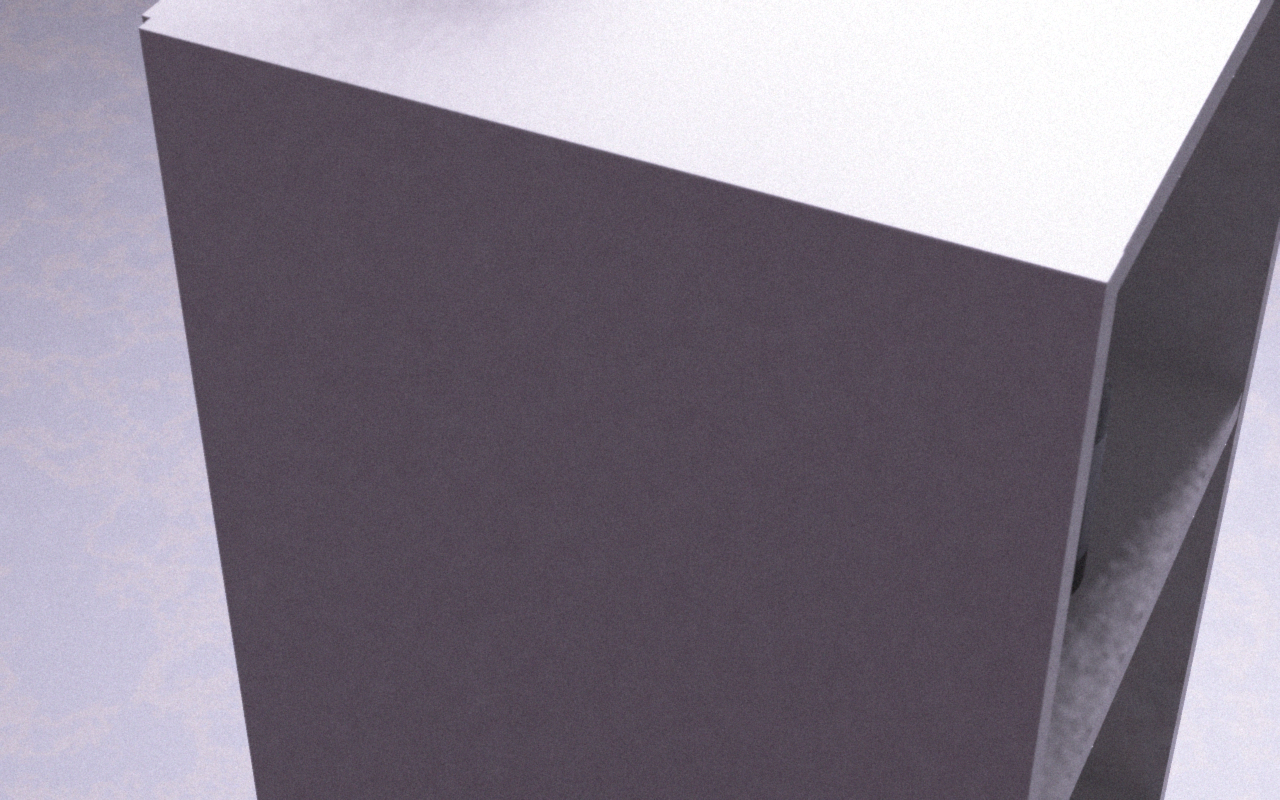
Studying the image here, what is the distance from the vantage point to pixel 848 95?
1.900 ft

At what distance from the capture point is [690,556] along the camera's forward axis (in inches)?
24.72

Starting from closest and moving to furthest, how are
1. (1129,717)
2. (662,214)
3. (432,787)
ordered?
(662,214), (432,787), (1129,717)

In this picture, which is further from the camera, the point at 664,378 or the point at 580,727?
the point at 580,727

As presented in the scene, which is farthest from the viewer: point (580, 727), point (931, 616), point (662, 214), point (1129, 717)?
point (1129, 717)

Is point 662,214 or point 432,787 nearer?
point 662,214

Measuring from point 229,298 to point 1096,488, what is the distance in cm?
27.4

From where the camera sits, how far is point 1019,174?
552 millimetres

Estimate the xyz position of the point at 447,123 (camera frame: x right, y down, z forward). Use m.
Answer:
(-0.047, -0.067, 0.576)

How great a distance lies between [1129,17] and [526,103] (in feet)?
0.520

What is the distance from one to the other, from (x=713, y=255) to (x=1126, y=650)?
0.246m

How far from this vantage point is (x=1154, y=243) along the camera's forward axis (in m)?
0.817

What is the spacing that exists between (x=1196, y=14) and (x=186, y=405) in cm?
103.3

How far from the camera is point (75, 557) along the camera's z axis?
1.428 metres

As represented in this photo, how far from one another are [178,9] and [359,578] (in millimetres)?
179

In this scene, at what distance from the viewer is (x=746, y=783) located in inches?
26.47

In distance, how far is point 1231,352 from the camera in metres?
0.829

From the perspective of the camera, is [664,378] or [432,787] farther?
[432,787]

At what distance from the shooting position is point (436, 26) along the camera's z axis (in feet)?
1.985

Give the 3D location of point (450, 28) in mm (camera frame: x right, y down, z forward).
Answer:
(-48, -95, 604)

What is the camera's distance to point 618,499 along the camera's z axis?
2.058 feet

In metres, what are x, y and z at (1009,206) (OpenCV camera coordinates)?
(0.084, -0.044, 0.542)

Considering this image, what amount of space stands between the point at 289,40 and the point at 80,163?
3.967 ft
